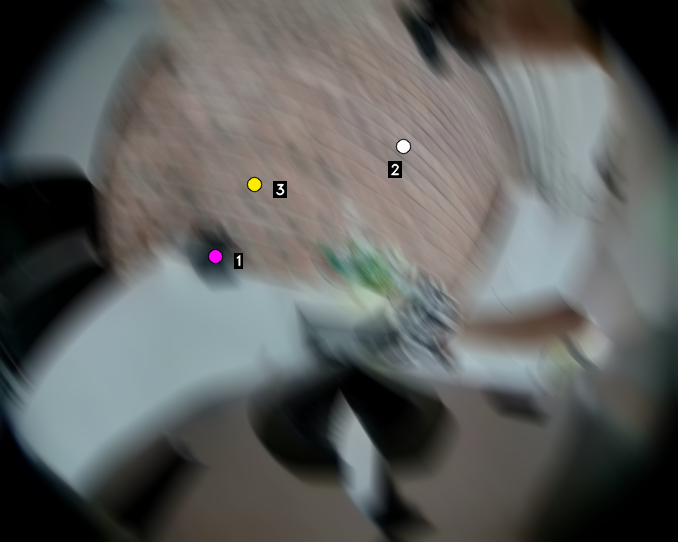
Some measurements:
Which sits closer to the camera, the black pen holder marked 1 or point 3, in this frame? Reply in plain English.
The black pen holder marked 1 sits closer.
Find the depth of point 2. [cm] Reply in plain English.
It's roughly 51.2 centimeters from the lens.
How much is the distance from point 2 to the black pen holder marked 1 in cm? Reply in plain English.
I'd say 75.5 centimeters.
